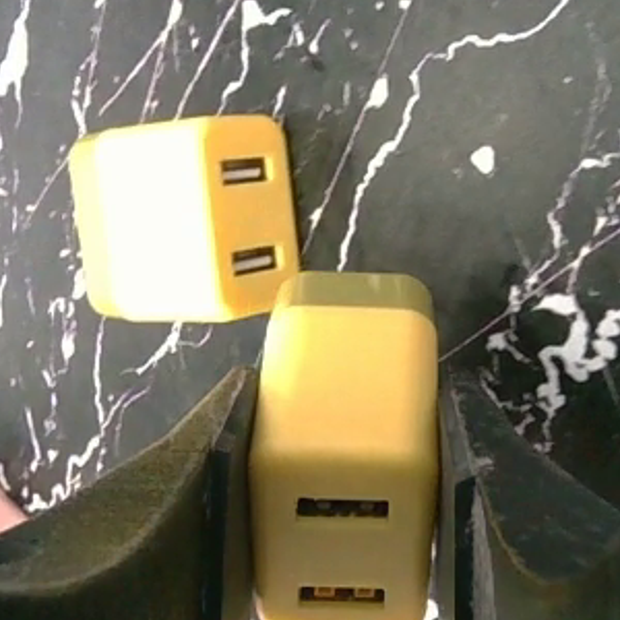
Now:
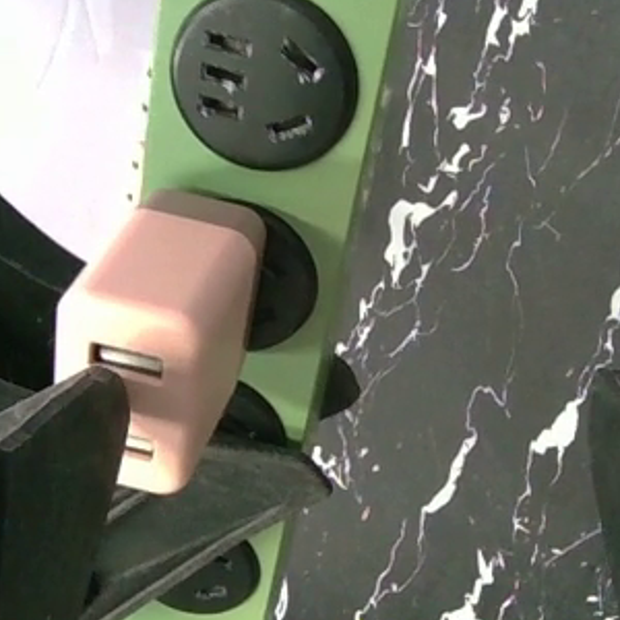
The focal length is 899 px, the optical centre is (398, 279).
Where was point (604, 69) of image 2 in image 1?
out of view
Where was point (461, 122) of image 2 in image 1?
out of view
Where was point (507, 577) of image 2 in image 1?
out of view
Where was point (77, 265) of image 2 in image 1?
out of view
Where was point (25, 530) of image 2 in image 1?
on the gripper
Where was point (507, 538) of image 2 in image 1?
out of view
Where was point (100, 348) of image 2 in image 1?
out of view
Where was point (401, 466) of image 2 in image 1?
out of view
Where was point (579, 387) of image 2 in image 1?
out of view
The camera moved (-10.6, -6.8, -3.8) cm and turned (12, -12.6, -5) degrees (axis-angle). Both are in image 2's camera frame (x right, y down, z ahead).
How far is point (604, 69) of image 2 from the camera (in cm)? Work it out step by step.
Same point in image 1: out of view, so can't triangulate
Depth by eye ≈ 31.3 cm
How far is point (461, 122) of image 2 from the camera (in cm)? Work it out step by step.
Same point in image 1: out of view, so can't triangulate
Depth by eye ≈ 37.5 cm
